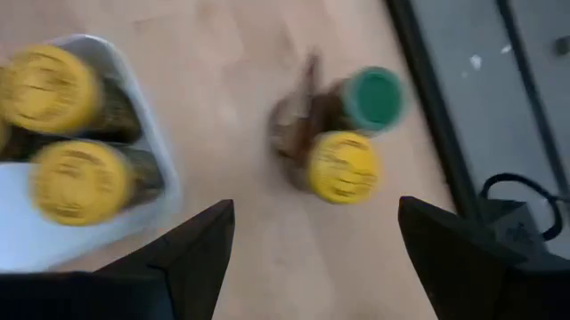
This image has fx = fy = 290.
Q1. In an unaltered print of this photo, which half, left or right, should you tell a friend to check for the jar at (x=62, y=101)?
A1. left

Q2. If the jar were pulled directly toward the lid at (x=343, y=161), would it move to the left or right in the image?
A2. right

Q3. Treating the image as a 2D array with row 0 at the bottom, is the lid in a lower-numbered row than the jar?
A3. yes

